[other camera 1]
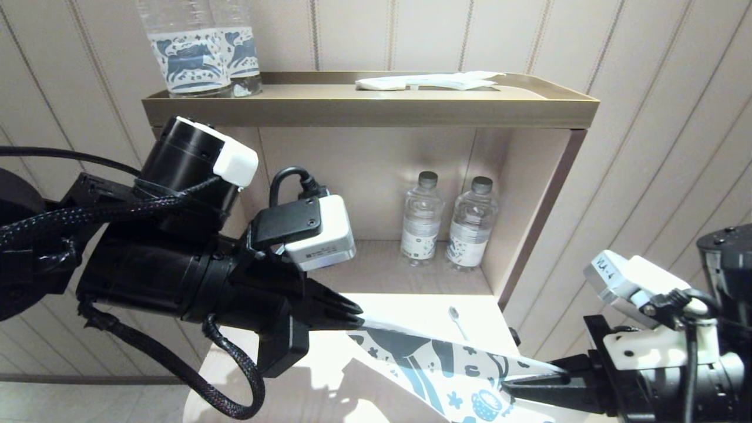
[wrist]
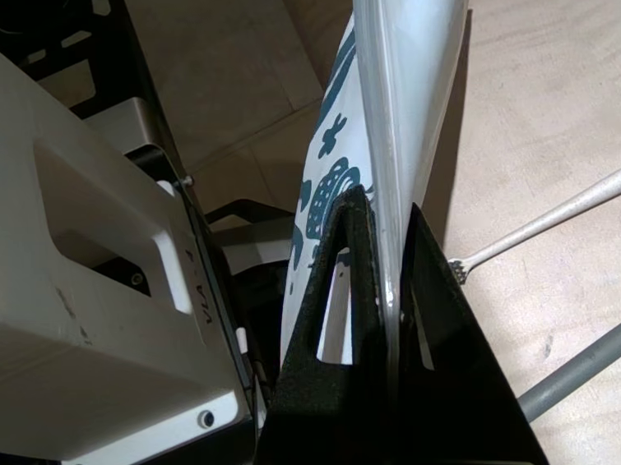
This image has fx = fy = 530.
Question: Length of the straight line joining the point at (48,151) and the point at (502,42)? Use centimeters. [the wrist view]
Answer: around 24.0 cm

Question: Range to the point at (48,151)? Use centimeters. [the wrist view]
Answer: around 25.8 cm

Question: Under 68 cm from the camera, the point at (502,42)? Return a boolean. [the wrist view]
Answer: true

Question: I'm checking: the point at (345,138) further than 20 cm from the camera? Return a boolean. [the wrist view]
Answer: false

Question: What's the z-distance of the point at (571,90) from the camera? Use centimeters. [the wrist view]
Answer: around 26.6 cm

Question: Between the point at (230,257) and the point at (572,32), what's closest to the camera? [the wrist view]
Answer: the point at (572,32)

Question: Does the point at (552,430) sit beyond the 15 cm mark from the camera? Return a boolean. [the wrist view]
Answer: true

